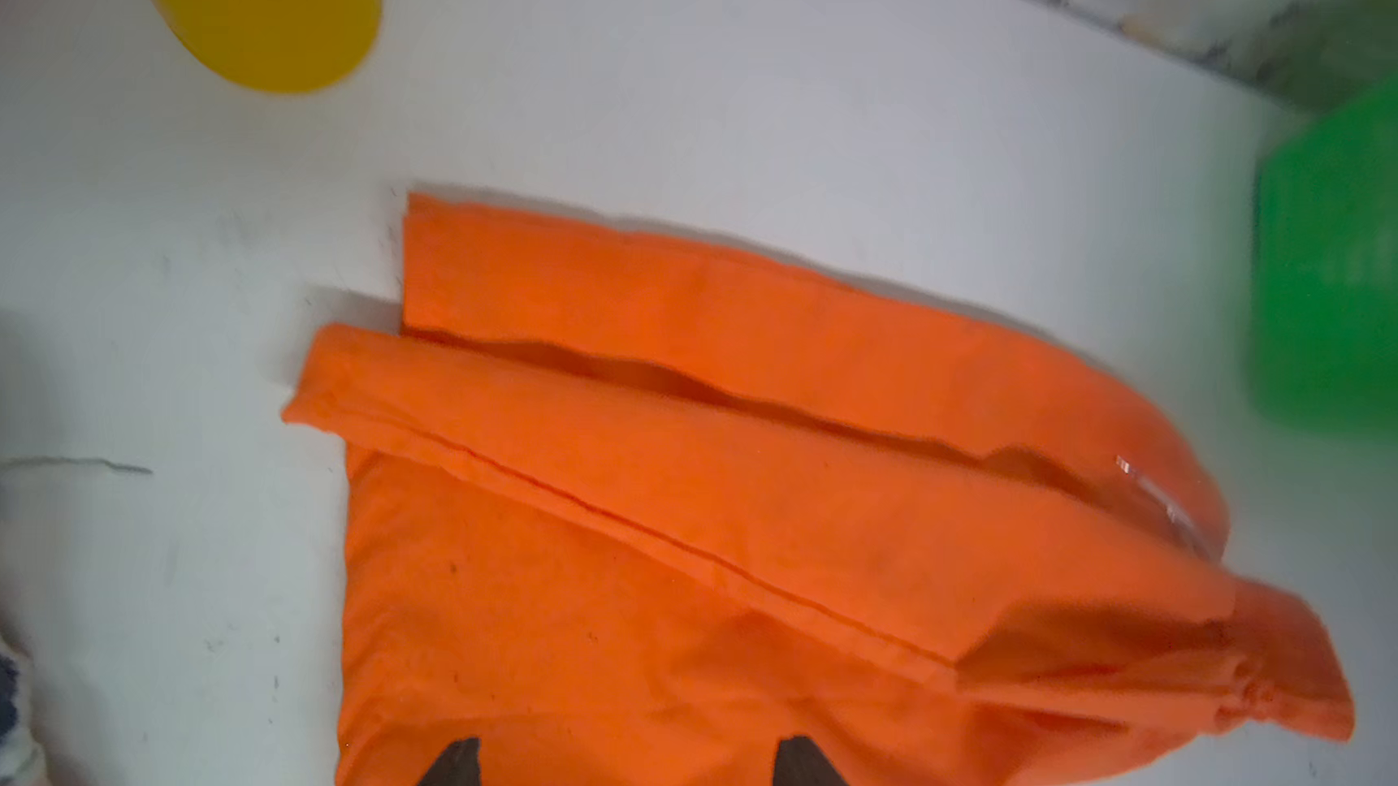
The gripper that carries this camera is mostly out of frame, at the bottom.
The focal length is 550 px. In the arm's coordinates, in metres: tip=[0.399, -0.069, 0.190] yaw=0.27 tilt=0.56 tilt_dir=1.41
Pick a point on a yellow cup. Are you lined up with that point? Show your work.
Yellow cup: pixel (279, 32)
Where the gripper would land: (548, 581)
Offset right in the picture ≈ -0.108 m
Offset up in the picture ≈ 0.214 m
Picture right, in the arm's axes = (cos(yaw), sin(yaw)) = (cos(0.27), sin(0.27)) = (0.964, 0.267)
Picture up, in the arm's axes = (-sin(yaw), cos(yaw)) = (-0.267, 0.964)
Move = offset right * picture right + offset up * picture up = -0.108 * (0.964, 0.267) + 0.214 * (-0.267, 0.964) = (-0.161, 0.177) m
Target = tip + move = (0.399, -0.069) + (-0.161, 0.177) = (0.238, 0.108) m
Distance to move = sqrt((-0.161)^2 + 0.177^2) = 0.239 m
Lined up (within 0.02 m)? 0.239 >= 0.02, so no
